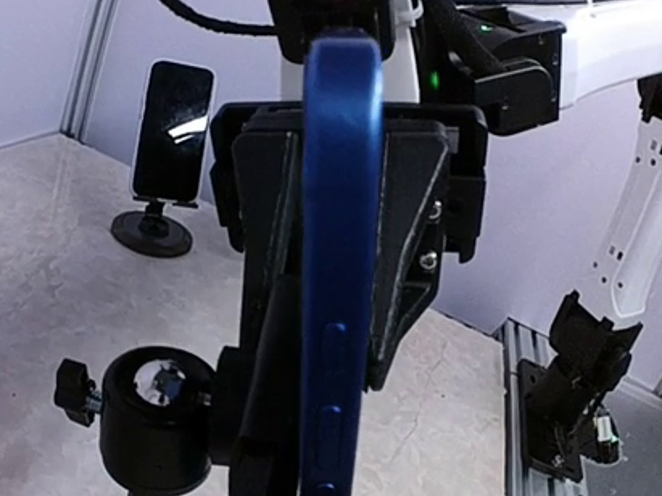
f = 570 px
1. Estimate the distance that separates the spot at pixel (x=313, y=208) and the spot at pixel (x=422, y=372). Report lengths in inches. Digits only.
22
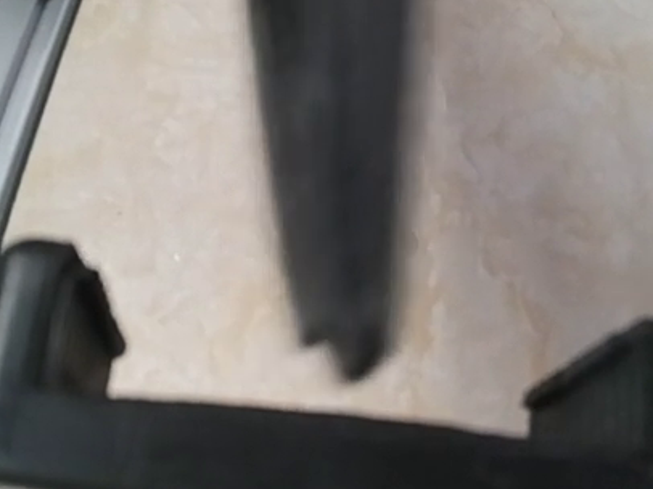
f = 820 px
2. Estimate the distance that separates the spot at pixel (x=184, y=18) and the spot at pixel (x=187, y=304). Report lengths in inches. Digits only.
6
